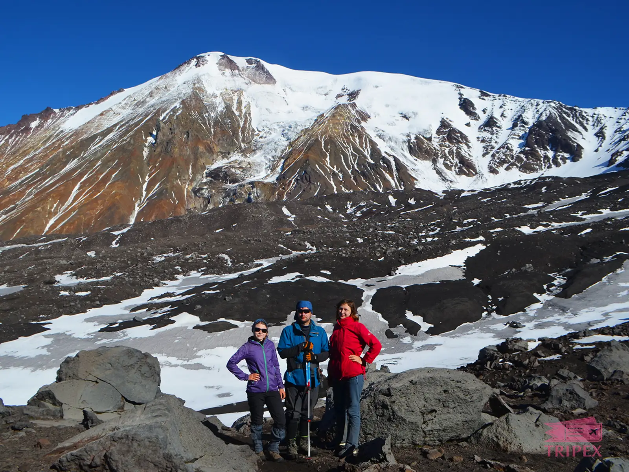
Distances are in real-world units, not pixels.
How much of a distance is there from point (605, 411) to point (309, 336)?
6.84 m

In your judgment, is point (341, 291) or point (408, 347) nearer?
point (408, 347)

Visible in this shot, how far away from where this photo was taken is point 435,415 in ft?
27.7

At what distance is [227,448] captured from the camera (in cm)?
767

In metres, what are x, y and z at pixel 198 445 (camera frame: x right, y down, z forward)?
(-1.72, 3.09, 7.16)

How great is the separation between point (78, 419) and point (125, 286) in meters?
33.0

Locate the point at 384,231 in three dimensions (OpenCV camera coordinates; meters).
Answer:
(9.04, -0.58, 62.31)

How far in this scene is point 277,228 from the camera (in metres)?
77.0

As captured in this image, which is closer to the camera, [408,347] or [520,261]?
[408,347]

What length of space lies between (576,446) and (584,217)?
59265 millimetres

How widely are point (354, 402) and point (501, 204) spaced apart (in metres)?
75.7

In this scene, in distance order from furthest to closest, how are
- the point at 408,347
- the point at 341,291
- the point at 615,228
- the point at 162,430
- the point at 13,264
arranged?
the point at 13,264, the point at 615,228, the point at 341,291, the point at 408,347, the point at 162,430

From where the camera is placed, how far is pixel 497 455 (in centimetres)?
777

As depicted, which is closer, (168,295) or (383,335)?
(383,335)

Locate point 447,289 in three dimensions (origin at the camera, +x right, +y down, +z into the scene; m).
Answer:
(9.48, 3.81, 34.56)

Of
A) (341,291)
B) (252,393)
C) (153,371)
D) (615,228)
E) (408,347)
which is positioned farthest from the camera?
(615,228)

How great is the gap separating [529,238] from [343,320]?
133 feet

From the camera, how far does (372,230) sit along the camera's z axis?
211 feet

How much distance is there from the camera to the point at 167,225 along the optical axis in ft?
261

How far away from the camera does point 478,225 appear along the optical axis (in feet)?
198

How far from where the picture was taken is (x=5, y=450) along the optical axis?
25.2 feet

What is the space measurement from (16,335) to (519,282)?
33927mm

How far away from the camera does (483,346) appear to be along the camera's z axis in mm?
26062
